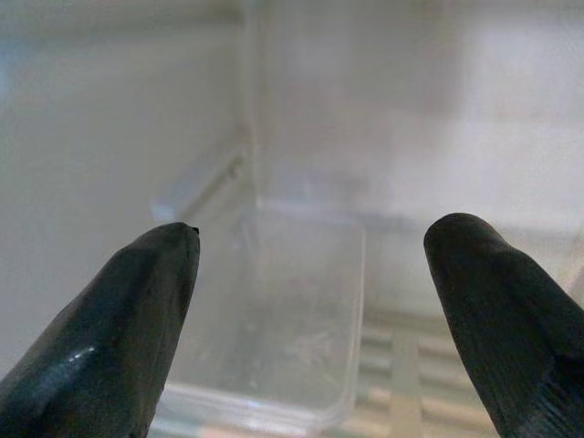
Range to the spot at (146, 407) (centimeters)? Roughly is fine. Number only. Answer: 7
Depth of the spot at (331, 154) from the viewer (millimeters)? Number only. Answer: 323
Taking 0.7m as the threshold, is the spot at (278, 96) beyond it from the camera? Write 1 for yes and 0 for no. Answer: 0
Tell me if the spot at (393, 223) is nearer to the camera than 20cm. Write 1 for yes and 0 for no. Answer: 0
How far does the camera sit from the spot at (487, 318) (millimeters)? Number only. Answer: 73
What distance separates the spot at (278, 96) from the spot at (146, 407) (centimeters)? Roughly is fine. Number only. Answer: 28
